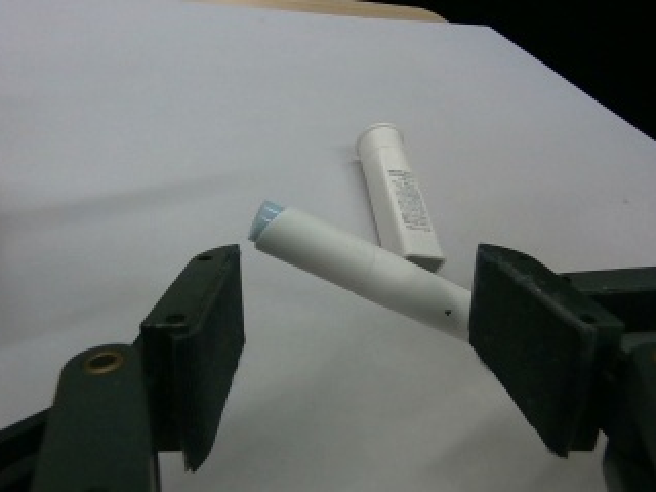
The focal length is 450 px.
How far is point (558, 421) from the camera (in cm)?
7.2
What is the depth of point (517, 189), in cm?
29.0
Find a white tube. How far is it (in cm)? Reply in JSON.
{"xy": [294, 236], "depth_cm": 10.2}
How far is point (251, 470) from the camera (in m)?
0.13
